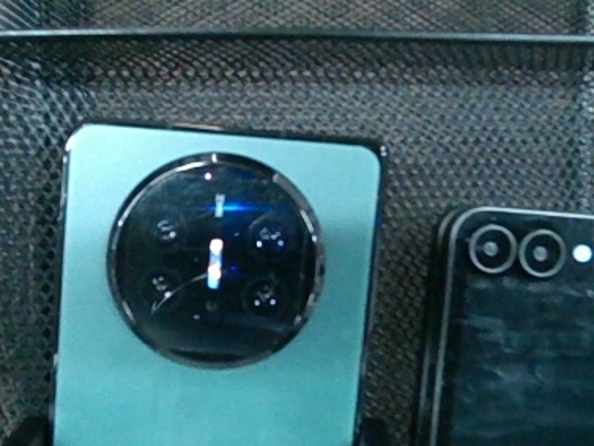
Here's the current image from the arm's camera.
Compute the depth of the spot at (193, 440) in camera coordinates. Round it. 14 cm
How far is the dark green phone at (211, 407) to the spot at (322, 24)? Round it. 20 cm
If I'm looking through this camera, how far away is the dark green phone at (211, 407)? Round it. 14 cm
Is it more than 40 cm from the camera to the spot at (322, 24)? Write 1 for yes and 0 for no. 0
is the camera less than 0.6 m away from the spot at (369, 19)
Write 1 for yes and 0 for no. 1
